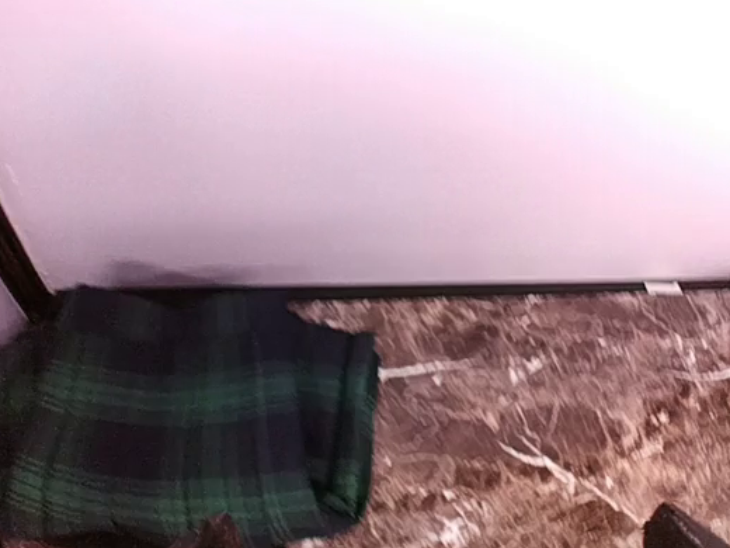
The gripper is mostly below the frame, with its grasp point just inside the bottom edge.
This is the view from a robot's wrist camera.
In the left-right direction, the tartan near (150, 418) is displaced from the claw by 20 cm left.
Projected onto the approach axis, the distance from the fingertips to the tartan near (150, 418) comes to 17 cm.
